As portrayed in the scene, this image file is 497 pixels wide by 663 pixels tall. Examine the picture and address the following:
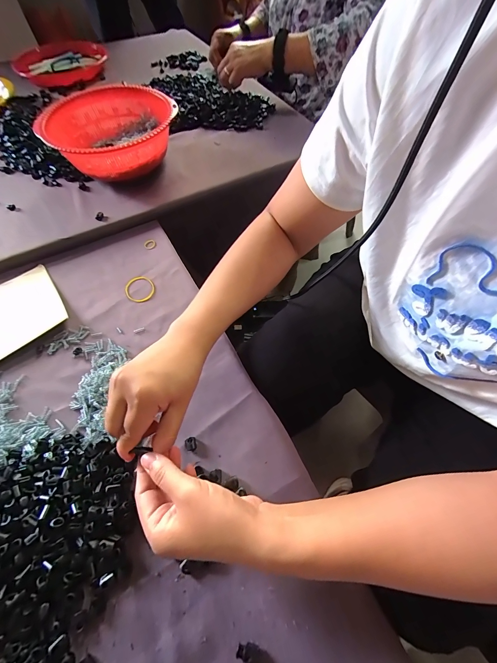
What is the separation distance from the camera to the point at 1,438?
0.323 m

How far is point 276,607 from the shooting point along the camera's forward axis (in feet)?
0.860

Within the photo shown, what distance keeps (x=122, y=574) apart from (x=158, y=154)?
0.619m

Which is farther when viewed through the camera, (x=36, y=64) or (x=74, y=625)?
(x=36, y=64)

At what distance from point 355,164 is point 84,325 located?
0.400 m

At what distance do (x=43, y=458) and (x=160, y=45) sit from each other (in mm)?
1290

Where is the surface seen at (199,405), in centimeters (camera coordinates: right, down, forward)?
(-6.2, 9.5, 35.8)

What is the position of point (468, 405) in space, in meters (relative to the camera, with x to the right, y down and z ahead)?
(0.259, 0.087, 0.327)

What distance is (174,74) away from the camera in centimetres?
74.6

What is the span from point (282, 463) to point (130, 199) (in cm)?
51.9

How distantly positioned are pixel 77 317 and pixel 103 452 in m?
0.204

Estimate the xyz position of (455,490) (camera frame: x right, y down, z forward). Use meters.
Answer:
(0.183, 0.140, 0.245)

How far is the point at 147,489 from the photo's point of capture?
245 millimetres

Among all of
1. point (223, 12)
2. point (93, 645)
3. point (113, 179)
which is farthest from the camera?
point (223, 12)

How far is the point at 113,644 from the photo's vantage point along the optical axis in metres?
0.252

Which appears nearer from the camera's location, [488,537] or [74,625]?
[488,537]

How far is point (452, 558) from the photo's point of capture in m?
0.204

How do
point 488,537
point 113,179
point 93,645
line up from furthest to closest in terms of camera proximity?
point 113,179 > point 93,645 > point 488,537

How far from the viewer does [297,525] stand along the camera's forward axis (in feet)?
0.706

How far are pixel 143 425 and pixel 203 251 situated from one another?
0.460 meters

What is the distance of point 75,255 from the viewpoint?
1.575 ft

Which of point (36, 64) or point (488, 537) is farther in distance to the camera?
point (36, 64)

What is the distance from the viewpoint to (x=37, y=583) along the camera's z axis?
25.7 cm
